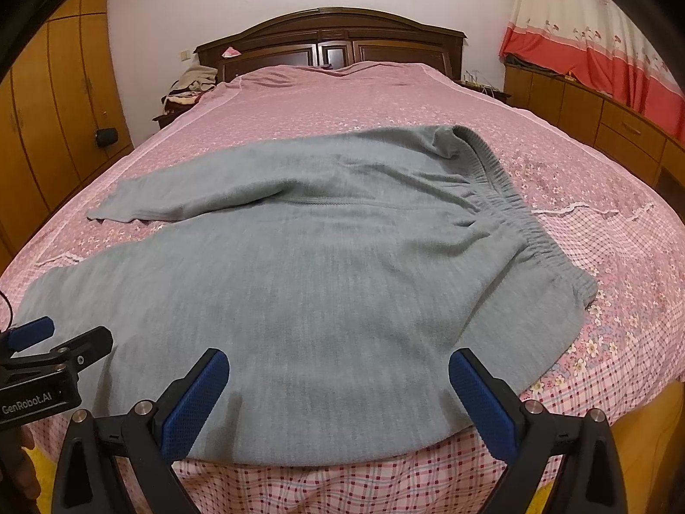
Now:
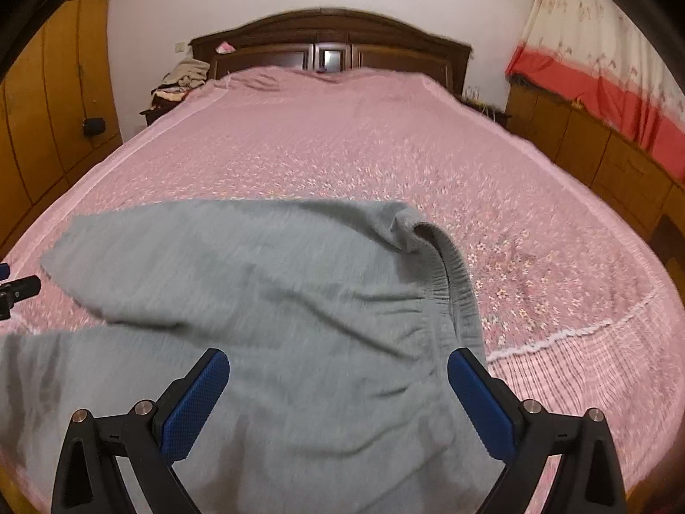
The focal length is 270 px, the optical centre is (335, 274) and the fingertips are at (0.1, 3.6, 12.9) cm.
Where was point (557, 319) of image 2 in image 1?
[572, 195]
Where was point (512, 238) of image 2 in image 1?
[524, 155]
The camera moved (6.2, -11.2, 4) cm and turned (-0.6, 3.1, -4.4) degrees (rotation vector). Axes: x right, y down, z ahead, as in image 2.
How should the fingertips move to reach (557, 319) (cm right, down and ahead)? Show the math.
In image 1: (572, 195)
Lens distortion: too large to triangulate
Estimated depth ≈ 18.6 cm
Right of the camera ≈ 20.8 cm
Down from the camera ≈ 4.2 cm
From the fingertips = (right, down, depth) - fingertips = (20.8, 4.2, 18.6) - (0.1, 3.6, 12.9) = (20.7, 0.6, 5.7) cm
Between the fingers? no
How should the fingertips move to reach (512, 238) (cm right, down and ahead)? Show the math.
In image 1: (524, 155)
Lens distortion: too large to triangulate
Estimated depth ≈ 27.1 cm
Right of the camera ≈ 21.4 cm
Down from the camera ≈ -4.3 cm
From the fingertips = (right, down, depth) - fingertips = (21.4, -4.3, 27.1) - (0.1, 3.6, 12.9) = (21.3, -7.9, 14.2) cm
Between the fingers? no
